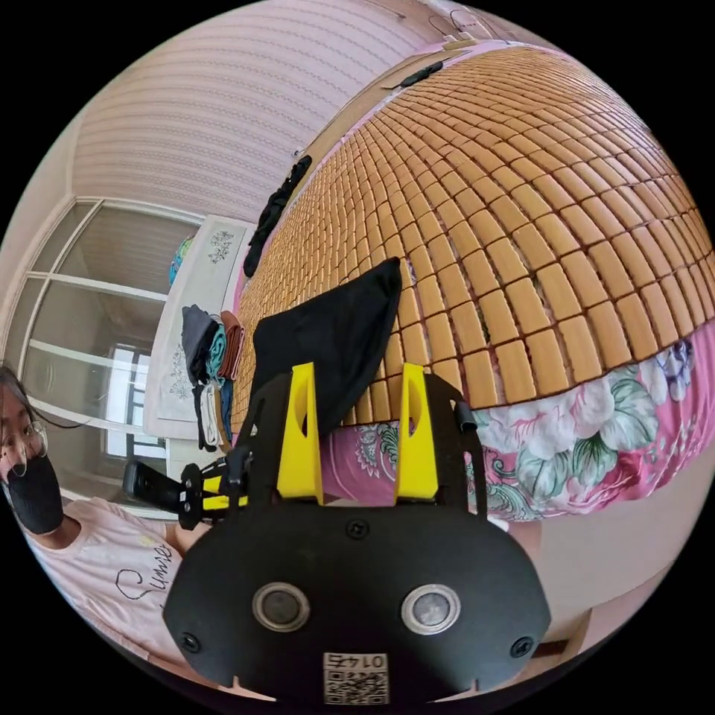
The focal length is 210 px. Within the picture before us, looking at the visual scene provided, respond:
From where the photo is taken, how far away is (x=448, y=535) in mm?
40

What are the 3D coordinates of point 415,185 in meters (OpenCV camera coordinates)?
(0.074, -0.230, 0.204)

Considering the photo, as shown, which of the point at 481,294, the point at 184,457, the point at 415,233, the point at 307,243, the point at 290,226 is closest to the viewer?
the point at 481,294

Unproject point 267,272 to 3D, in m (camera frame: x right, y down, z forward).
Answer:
(-0.354, -0.358, 0.723)

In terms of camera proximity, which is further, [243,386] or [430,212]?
[243,386]

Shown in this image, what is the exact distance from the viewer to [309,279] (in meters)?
0.40

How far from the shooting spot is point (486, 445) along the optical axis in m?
0.13

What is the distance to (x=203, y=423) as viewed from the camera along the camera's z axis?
79.1 cm

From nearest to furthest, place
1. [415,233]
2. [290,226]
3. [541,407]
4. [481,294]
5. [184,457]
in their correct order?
[541,407], [481,294], [415,233], [290,226], [184,457]

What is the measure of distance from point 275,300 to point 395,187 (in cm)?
44.0

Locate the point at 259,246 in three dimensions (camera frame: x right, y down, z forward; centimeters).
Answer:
(-56.5, -66.8, 100.2)

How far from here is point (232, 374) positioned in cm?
87.1

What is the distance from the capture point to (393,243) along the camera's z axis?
219 mm

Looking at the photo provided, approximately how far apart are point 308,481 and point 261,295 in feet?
2.67

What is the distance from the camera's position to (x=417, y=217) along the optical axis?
0.20m

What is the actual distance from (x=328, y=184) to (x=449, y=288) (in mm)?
535

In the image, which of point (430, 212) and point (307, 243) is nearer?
point (430, 212)

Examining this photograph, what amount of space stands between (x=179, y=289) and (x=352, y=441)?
67.76 inches

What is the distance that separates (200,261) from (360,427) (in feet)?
6.15

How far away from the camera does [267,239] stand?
94.8 centimetres

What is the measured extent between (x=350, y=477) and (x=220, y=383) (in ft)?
2.90

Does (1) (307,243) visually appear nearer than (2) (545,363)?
No

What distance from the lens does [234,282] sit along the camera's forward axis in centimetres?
140.5
